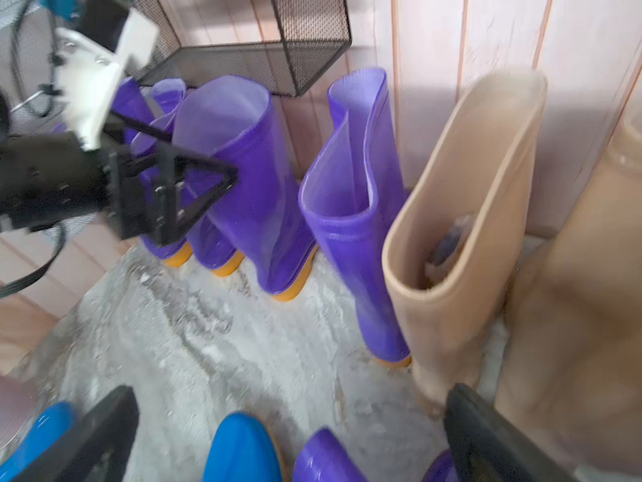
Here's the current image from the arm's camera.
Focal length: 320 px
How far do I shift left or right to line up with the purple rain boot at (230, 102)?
0.068 m to the left.
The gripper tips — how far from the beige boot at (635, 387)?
0.159 m.
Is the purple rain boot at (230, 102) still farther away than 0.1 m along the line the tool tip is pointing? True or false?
True.
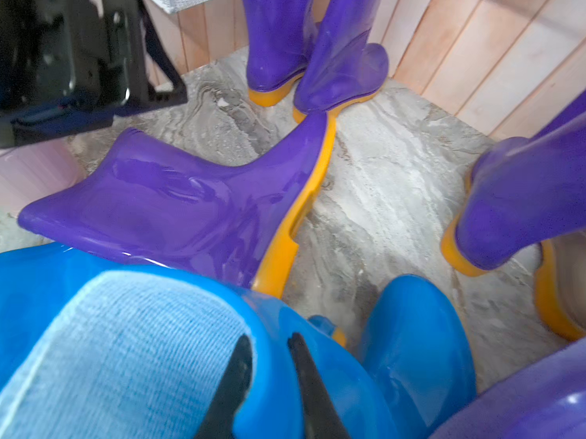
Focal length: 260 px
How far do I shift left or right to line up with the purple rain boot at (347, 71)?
0.106 m to the right.
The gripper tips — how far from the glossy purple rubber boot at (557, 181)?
0.272 m.
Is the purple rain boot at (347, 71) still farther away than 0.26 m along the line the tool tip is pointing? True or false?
True.
